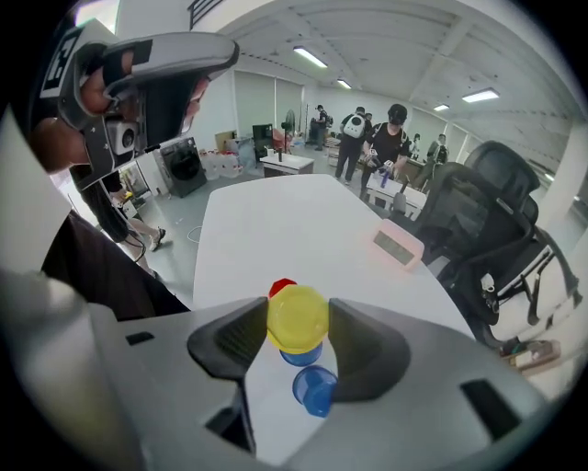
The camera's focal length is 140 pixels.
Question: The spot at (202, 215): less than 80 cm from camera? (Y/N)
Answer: N

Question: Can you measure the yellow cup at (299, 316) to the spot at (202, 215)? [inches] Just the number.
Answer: 75.8

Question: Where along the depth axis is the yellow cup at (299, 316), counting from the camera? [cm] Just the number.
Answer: 9.8

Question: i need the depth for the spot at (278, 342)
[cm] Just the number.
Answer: 9.3

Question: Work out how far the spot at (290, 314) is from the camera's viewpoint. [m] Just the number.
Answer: 0.099

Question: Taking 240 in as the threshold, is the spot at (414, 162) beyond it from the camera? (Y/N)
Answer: N

